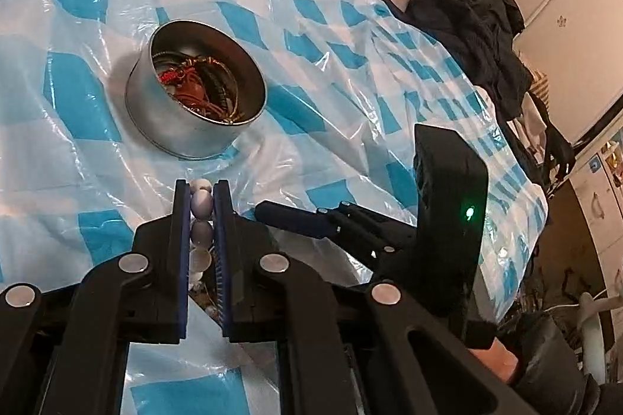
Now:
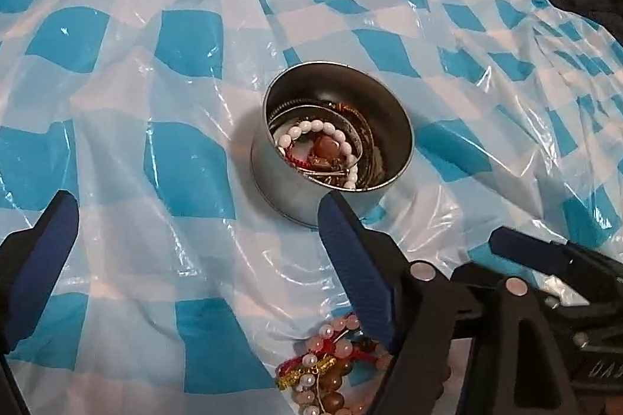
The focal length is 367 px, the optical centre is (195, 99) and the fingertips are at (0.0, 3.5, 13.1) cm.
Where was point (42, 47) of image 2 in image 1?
out of view
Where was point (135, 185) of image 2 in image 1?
[39, 107]
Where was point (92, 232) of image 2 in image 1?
out of view
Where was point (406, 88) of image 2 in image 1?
[257, 55]
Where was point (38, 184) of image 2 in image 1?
out of view
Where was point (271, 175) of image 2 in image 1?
[147, 109]
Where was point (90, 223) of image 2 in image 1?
out of view
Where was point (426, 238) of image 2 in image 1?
[272, 174]
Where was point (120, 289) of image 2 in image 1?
[21, 206]
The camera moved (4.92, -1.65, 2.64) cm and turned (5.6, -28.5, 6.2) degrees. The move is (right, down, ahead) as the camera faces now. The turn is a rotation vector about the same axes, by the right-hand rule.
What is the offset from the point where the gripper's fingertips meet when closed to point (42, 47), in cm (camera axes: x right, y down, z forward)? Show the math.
Same point in image 1: out of view, so can't triangulate
Depth ≈ 24.8 cm
Right of the camera ≈ -11.1 cm
Down from the camera ≈ -3.7 cm
Offset = (right, down, depth) - fingertips = (-11.1, -3.7, 24.8) - (0.0, 3.5, 13.1) = (-11.1, -7.2, 11.7) cm
If I closed now, would that point be between the fingertips? no
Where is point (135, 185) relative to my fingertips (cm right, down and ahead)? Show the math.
Same point in image 1: (39, 107)
Lens distortion: too large to triangulate
Depth ≈ 19.0 cm
Right of the camera ≈ -3.2 cm
Down from the camera ≈ 4.6 cm
Offset = (right, down, depth) - fingertips = (-3.2, 4.6, 19.0) - (0.0, 3.5, 13.1) = (-3.2, 1.1, 5.9) cm
If I closed now, would that point be between the fingertips? no
